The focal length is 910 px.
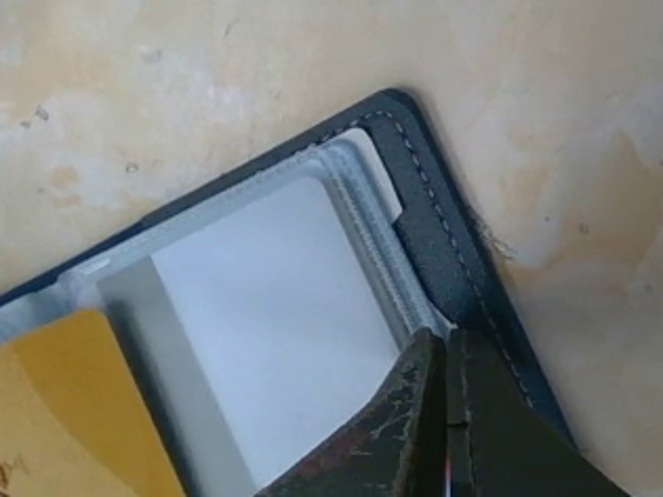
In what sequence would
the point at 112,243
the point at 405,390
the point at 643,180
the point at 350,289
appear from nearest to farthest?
the point at 405,390
the point at 643,180
the point at 350,289
the point at 112,243

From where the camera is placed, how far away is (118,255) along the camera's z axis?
0.594 ft

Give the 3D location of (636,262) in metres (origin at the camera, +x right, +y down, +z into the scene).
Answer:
(0.049, 0.002, 0.140)

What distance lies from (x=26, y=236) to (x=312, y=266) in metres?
0.066

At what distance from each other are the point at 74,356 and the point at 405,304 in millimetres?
61

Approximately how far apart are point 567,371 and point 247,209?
0.063 metres

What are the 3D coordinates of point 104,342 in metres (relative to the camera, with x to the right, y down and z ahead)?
(-0.040, 0.017, 0.174)

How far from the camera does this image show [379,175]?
0.508ft

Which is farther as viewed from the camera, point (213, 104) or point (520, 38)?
point (213, 104)

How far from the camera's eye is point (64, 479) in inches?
6.77

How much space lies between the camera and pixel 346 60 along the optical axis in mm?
155

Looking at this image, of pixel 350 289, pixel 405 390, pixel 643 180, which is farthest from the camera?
pixel 350 289

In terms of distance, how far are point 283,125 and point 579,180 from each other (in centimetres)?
5.4

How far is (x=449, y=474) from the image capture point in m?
0.097

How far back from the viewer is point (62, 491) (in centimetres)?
17.2

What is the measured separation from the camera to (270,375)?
0.167 metres

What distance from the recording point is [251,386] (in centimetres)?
16.9

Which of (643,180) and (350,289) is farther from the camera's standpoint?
(350,289)

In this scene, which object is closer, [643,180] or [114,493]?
[643,180]

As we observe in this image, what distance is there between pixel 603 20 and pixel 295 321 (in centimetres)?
7.4

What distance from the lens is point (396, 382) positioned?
119mm

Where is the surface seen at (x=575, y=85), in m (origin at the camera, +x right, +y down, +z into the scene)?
(0.038, -0.026, 0.138)

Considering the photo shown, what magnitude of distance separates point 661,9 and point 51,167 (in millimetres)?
120
